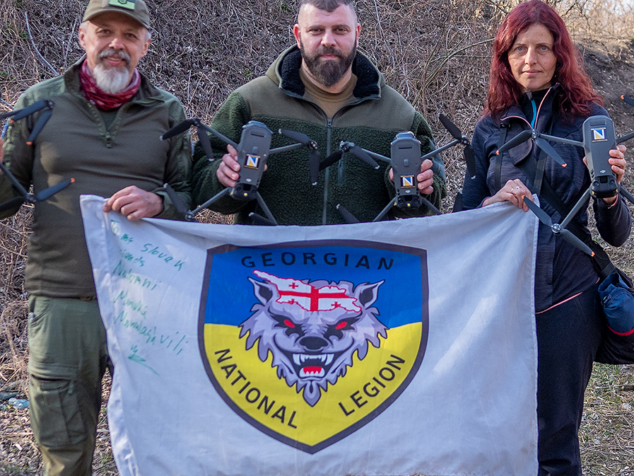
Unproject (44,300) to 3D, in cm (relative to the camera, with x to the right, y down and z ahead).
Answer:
(-100, 23, 317)

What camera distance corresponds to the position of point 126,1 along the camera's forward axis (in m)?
3.26

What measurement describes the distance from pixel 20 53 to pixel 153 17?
5.95 ft

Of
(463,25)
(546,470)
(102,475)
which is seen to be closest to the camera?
(546,470)

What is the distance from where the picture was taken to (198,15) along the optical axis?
33.1 ft

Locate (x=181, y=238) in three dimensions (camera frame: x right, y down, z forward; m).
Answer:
(-0.52, 0.00, 3.28)

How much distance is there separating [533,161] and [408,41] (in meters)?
7.15

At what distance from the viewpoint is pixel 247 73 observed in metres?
9.46

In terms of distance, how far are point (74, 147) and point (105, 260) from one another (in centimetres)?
44

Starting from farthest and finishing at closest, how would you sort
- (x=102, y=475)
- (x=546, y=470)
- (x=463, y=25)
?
(x=463, y=25) > (x=102, y=475) > (x=546, y=470)

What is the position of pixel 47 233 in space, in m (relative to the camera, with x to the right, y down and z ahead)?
(-0.99, -0.01, 3.19)

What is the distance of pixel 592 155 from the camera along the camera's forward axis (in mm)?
2850

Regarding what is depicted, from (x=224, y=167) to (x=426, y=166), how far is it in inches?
30.5

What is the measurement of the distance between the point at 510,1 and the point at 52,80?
8.02 m

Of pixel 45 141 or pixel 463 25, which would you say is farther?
pixel 463 25

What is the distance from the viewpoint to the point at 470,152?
3192 mm

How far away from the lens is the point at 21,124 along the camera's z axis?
10.6 feet

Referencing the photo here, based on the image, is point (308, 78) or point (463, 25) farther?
point (463, 25)

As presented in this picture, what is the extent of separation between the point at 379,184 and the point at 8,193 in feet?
4.71

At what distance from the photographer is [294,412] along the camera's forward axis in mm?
3162

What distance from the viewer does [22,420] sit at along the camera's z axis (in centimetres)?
535

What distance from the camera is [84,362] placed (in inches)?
124
